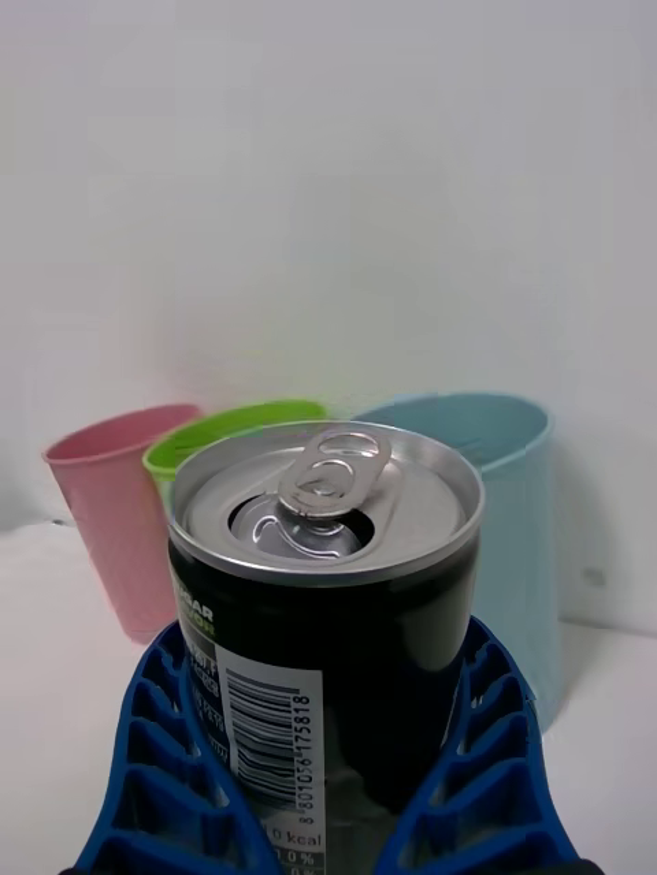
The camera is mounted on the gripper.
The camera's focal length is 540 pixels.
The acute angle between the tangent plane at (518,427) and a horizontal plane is 78°.
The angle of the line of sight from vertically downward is 71°.
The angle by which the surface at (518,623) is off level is 89°.
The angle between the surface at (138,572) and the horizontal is 89°.
